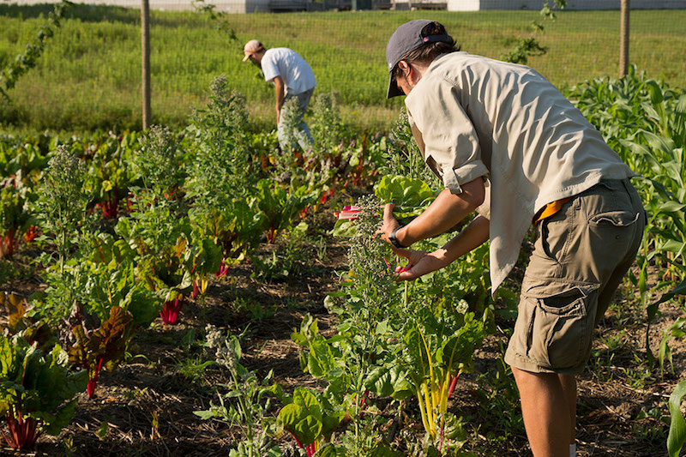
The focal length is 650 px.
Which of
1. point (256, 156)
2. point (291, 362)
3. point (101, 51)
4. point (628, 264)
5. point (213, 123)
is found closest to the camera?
point (628, 264)

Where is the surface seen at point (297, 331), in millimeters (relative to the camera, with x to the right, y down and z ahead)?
(-260, 595, 3754)

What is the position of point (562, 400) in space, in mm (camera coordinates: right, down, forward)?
(710, 556, 2094)

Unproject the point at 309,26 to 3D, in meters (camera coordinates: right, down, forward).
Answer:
(-0.72, -4.44, 14.23)

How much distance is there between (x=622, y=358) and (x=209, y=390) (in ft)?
7.22

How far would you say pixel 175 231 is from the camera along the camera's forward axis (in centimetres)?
399

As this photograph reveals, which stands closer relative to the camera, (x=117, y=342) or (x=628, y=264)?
(x=628, y=264)

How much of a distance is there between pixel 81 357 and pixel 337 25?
43.6 feet

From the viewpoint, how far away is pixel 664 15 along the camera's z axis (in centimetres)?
2269

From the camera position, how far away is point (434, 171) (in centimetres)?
227

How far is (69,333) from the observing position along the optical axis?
2855mm

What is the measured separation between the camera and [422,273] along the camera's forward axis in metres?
2.36

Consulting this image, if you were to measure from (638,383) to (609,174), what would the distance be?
166 cm

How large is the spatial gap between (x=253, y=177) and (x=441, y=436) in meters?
3.26

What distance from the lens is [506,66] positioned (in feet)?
6.89

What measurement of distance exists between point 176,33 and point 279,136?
8332 millimetres

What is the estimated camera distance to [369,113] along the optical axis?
11.3 metres

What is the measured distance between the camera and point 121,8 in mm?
19484

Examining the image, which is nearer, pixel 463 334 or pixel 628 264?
pixel 628 264

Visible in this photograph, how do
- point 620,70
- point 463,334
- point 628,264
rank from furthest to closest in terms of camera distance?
point 620,70 → point 463,334 → point 628,264

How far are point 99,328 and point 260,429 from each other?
2.91 feet

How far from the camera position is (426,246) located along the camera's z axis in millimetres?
2875
